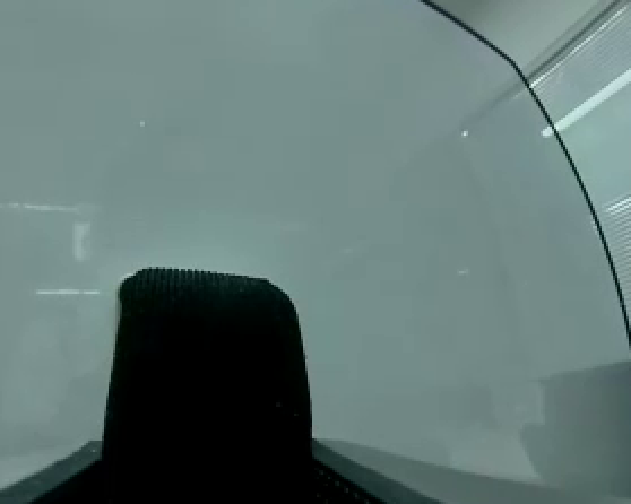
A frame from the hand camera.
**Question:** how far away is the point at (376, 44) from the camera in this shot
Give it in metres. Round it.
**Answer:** 0.29 m

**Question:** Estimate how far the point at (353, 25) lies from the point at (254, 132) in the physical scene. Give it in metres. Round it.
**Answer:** 0.20 m

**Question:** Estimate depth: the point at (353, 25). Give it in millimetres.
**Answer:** 285 mm

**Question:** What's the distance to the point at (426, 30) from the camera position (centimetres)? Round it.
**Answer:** 40 cm

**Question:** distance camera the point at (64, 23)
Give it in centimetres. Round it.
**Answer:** 13 cm

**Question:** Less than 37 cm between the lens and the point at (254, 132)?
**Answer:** yes

